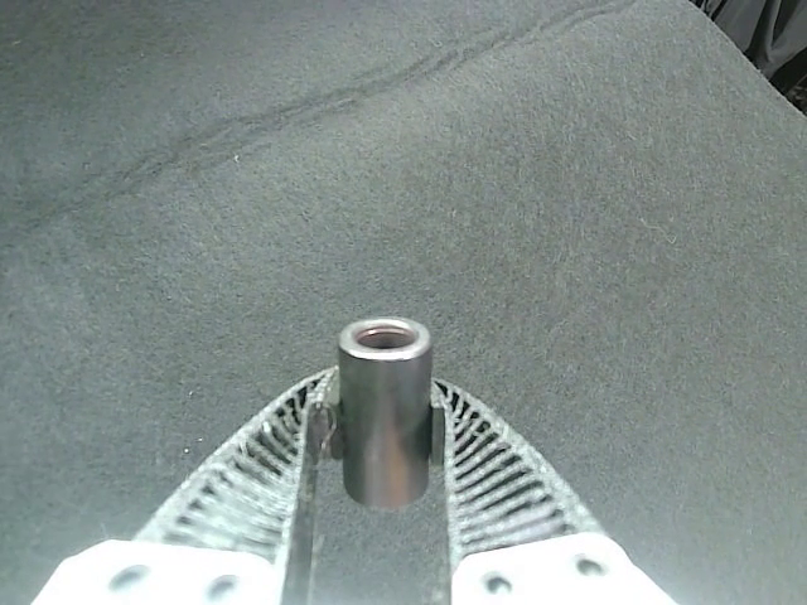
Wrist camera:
Query: Report the longest visible dimension of the held sleeve at pixel (385,380). No need to be exact. Spell it out.
Result: four centimetres
Query: i wonder if the held sleeve at pixel (385,380) is wider than 4.5 centimetres
Yes or no?
Result: no
Query: Depth to the held sleeve at pixel (385,380), please. No need to be exact. Spell it out.
Result: twelve centimetres
